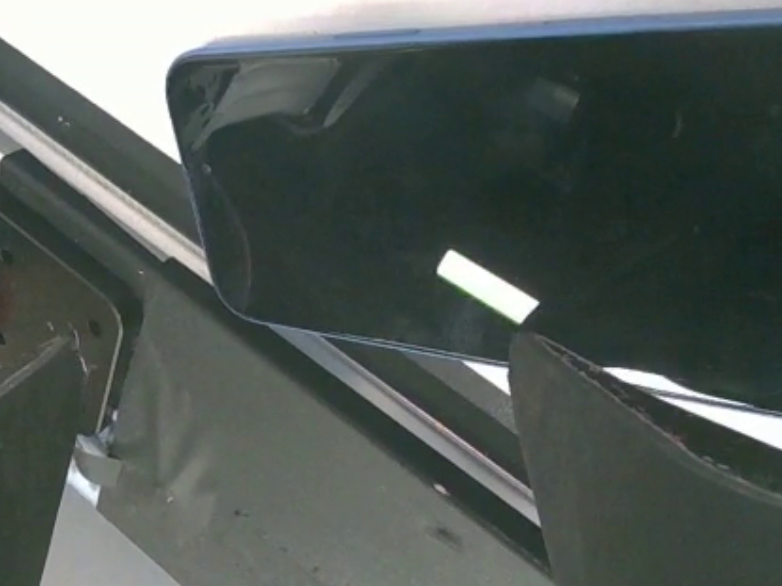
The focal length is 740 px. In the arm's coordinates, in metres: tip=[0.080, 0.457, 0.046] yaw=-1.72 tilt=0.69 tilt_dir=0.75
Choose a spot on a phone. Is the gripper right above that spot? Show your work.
Phone: pixel (660, 193)
Spot straight below the gripper: (362, 294)
Gap right in the image: about 0.057 m
Gap up in the image: about 0.037 m
Image right, in the arm's axes = (cos(yaw), sin(yaw)) = (cos(-1.72), sin(-1.72)) = (-0.149, -0.989)
Image up, in the arm's axes = (-sin(yaw), cos(yaw)) = (0.989, -0.149)
Move = gap right * image right + gap up * image up = 0.057 * (-0.149, -0.989) + 0.037 * (0.989, -0.149) = (0.028, -0.062) m
New position = tip + move = (0.080, 0.457) + (0.028, -0.062) = (0.108, 0.395) m
Distance to move = sqrt(0.028^2 + (-0.062)^2) = 0.068 m
Lined up (within 0.02 m)? 0.068 >= 0.02, so no
